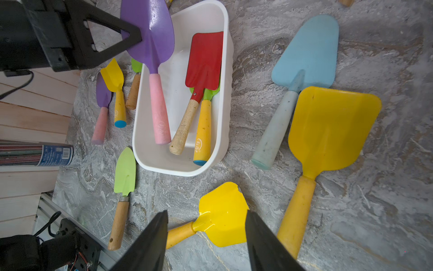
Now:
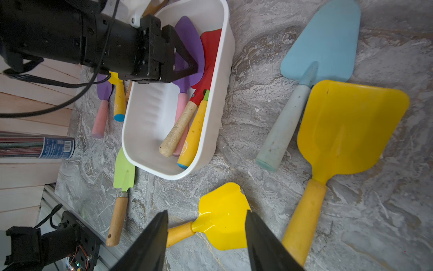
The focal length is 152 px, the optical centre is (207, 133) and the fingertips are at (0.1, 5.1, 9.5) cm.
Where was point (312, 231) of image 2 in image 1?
[304, 223]
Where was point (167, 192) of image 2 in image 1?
[168, 195]
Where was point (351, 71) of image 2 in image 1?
[333, 78]
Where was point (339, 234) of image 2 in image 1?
[328, 225]
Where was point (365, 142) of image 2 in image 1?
[347, 140]
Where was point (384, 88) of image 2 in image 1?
[361, 93]
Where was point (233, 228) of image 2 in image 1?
[232, 225]
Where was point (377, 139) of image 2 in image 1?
[357, 137]
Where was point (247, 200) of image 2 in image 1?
[244, 198]
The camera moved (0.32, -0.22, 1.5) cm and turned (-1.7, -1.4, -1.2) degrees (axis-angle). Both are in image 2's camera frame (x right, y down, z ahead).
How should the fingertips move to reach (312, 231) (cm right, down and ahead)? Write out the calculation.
Match in image 1: (304, 223)
Lens distortion: small
Without the rotation = (304, 223) rotated by (1.7, 1.4, 1.2) degrees = (306, 220)
Shift in y = 220 - 231 = -11 px
Pixels from centre = 220 - 133 = 87 px
Depth = (focal length × move down - pixels from centre × move ahead) / shift = (152 × (-0.22) - 87 × 1.5) / (-11) = (-33.44 - 130.5) / (-11) = -163.94 / (-11) = 14.9 cm
Right of the camera ≈ 10.4 cm
Down from the camera ≈ 9.0 cm
Offset = (right, down, depth) - fingertips = (10.4, 9.0, 14.9) - (0.1, 5.1, 9.5) = (10.3, 3.9, 5.4) cm
If I closed now, would that point be between the fingertips? no
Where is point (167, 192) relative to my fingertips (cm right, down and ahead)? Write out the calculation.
Match in image 1: (168, 195)
Lens distortion: small
Without the rotation = (168, 195) rotated by (1.7, 1.4, 1.2) degrees = (171, 189)
Shift in x = 171 - 167 = 4 px, too small to triangulate
Estimated depth ≈ 27.8 cm
Right of the camera ≈ -7.4 cm
Down from the camera ≈ 10.1 cm
Offset = (right, down, depth) - fingertips = (-7.4, 10.1, 27.8) - (0.1, 5.1, 9.5) = (-7.5, 5.0, 18.3) cm
If I closed now, would that point be between the fingertips? no
